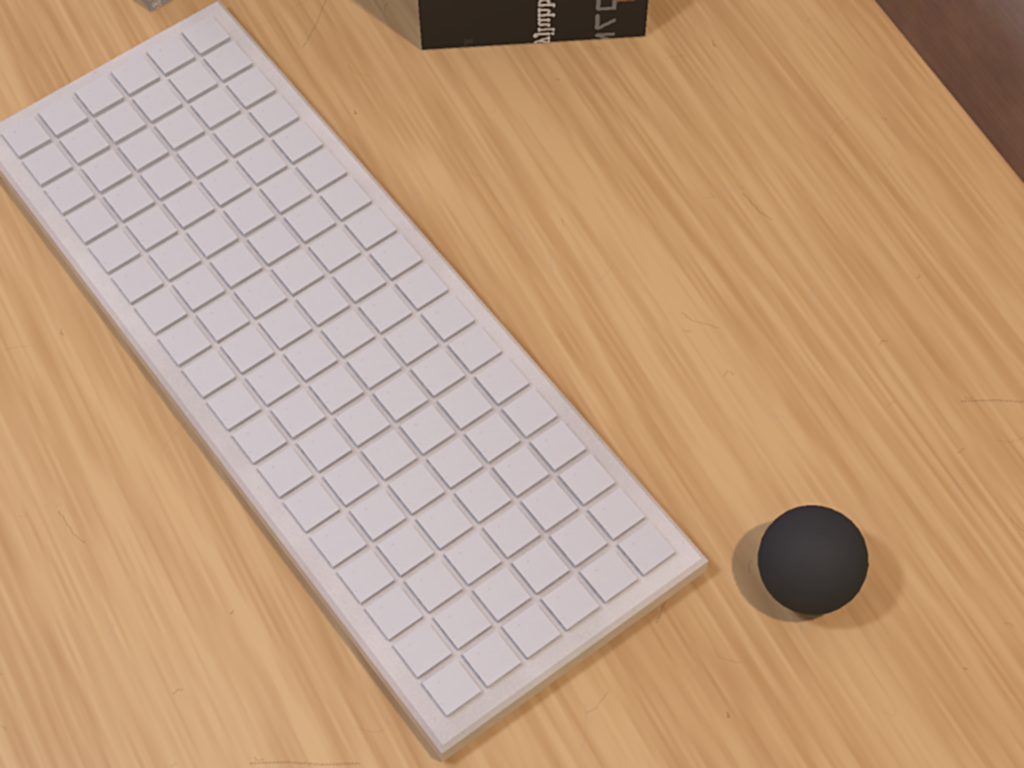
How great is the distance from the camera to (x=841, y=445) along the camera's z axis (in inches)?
30.59

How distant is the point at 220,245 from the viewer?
2.646 ft

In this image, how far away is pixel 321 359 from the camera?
779 mm

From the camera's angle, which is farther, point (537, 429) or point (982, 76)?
point (982, 76)

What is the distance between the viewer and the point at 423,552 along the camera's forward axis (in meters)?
0.737

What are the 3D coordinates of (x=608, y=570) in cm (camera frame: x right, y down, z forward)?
(3.8, 7.3, 73.2)

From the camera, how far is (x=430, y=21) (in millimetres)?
860

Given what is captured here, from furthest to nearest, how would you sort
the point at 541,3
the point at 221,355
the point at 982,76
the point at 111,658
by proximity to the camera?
the point at 982,76
the point at 541,3
the point at 221,355
the point at 111,658

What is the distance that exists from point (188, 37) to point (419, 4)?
0.108m

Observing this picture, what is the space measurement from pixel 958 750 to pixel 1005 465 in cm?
12.5

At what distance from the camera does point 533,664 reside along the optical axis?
0.717 meters

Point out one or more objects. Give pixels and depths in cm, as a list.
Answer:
- ball (813, 560): 70.8 cm

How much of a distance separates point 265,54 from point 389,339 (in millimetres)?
167

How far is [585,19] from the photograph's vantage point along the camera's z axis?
866mm

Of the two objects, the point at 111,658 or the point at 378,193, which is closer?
the point at 111,658

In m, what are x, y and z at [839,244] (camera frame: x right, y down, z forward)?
(0.144, -0.061, 0.825)

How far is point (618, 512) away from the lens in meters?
0.744
